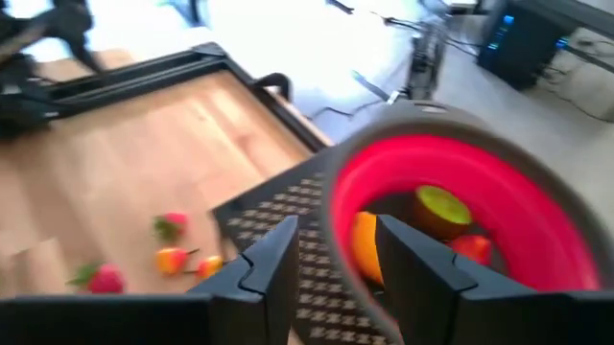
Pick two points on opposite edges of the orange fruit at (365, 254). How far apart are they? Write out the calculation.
True size ~ 5.0 cm
Endpoints: (361, 212), (368, 277)
Size in pixels = sqrt((368 - 361)**2 + (277 - 212)**2) = 65 px
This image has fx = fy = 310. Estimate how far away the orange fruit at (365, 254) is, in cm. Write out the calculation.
Depth = focal length * true size / size in pixels = 310 * 5.0 / 65 = 23.8 cm
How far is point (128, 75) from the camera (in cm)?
57.9
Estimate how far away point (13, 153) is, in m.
0.45
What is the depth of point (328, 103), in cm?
200.4
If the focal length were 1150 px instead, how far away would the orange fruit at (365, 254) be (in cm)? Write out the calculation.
Depth = focal length * true size / size in pixels = 1150 * 5.0 / 65 = 88.5 cm
